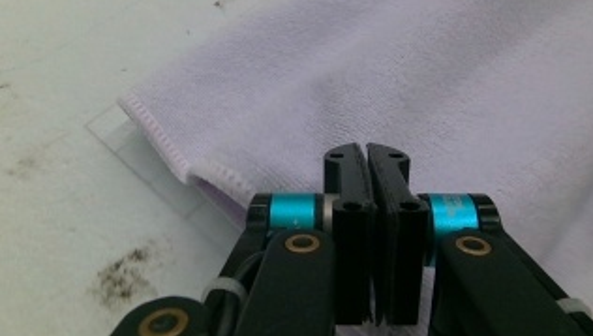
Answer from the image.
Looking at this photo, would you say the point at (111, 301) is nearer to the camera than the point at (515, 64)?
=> Yes.
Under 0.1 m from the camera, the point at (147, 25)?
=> No.
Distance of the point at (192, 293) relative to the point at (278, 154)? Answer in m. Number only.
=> 0.056
